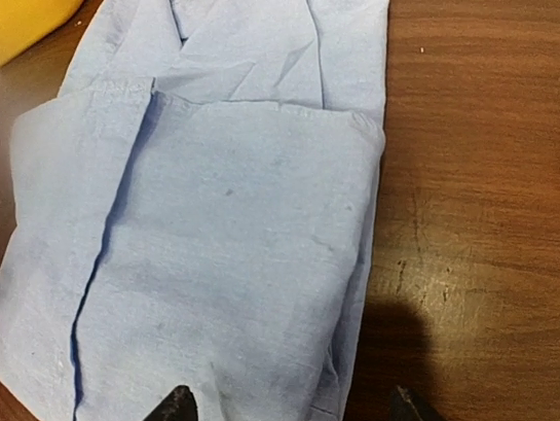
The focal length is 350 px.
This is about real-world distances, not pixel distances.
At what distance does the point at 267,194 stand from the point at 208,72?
99 mm

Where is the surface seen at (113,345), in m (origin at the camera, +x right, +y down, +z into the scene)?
(-0.084, 0.067, 0.153)

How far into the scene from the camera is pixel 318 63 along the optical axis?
0.18 metres

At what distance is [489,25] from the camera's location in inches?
6.22

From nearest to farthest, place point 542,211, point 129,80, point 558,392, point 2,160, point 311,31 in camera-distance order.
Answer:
point 558,392
point 542,211
point 311,31
point 129,80
point 2,160

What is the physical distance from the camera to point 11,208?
0.27 metres

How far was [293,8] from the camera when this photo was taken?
0.630 ft

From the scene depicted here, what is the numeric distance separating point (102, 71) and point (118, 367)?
0.726ft

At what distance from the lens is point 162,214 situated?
0.17 metres

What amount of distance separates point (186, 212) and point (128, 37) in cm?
18.0

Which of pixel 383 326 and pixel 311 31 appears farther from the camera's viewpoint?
pixel 311 31

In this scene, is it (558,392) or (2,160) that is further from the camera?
(2,160)

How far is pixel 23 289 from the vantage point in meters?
0.19

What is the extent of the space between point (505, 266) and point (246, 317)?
11.0 centimetres

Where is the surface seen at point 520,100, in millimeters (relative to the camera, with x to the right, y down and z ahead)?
(120, -56, 140)

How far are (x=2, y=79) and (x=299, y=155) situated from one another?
568 mm

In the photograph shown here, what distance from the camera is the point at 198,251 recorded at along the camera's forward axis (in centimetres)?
15.4

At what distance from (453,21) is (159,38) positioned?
201mm

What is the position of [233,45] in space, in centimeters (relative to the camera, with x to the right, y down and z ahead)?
(-2.9, -10.2, 19.9)

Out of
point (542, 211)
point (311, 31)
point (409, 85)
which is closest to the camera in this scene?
point (542, 211)

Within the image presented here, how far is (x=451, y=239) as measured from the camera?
0.443 ft

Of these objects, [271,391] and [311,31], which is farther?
[311,31]

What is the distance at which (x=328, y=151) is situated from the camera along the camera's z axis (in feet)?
0.48
